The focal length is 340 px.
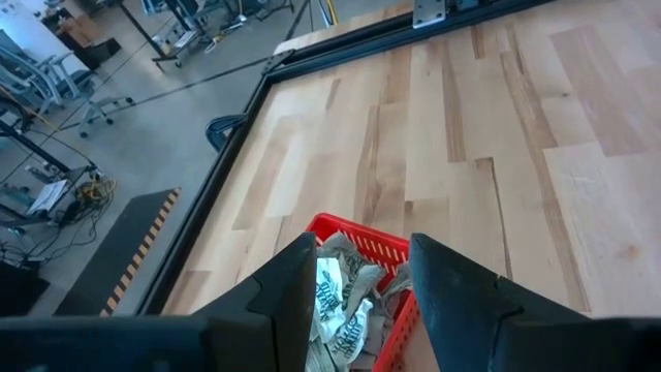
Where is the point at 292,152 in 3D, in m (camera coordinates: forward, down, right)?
(0.471, -0.051, -0.057)

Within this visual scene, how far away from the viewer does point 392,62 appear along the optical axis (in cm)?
52.0

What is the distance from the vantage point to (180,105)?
3.136m

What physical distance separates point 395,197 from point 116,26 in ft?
17.363

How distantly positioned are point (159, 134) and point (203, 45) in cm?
156.3

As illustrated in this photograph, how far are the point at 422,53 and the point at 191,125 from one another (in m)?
2.610

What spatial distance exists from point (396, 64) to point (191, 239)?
1.266ft

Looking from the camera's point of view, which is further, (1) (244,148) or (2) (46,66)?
(2) (46,66)

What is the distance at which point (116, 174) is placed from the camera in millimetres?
2712

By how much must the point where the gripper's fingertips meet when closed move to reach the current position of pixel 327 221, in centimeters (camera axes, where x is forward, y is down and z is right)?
(18.0, 0.9, -1.5)

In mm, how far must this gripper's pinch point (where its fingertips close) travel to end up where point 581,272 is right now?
213

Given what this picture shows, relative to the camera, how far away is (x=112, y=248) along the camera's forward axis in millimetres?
2040

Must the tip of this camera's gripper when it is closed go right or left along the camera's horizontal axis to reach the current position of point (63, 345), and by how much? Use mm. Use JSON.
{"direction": "left", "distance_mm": 39}

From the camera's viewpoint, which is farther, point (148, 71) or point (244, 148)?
point (148, 71)

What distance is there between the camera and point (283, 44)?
73.9 cm

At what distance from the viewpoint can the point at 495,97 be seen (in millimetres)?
382

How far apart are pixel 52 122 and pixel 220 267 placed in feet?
13.690

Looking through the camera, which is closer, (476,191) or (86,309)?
(476,191)

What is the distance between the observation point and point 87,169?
2685 millimetres

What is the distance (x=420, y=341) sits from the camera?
0.817ft

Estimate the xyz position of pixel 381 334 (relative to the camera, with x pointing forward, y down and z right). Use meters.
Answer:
(0.234, 0.102, 0.034)

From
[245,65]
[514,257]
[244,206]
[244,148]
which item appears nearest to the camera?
[514,257]

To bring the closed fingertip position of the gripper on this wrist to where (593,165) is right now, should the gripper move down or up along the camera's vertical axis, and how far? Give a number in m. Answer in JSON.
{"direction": "up", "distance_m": 0.039}

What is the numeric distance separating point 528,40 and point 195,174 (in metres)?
2.149

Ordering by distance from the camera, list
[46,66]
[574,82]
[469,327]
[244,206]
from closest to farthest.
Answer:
1. [469,327]
2. [574,82]
3. [244,206]
4. [46,66]

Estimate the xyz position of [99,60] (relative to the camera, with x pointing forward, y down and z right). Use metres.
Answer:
(4.158, -1.615, -2.939)

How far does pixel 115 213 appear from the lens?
2.311m
